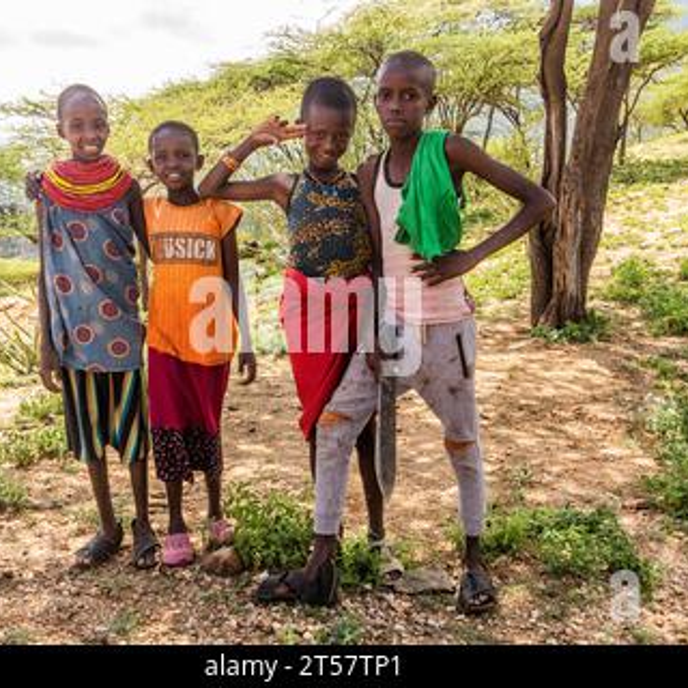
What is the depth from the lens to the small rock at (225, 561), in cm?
312.6
